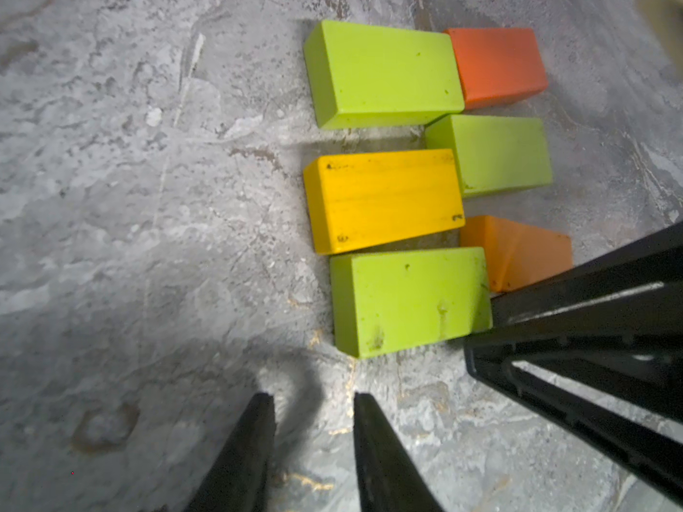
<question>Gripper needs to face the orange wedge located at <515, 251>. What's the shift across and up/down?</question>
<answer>right by 77 mm and up by 25 mm</answer>
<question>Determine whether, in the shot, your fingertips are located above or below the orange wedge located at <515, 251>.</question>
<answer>below</answer>
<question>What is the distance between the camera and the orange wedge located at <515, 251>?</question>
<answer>approx. 124 mm</answer>
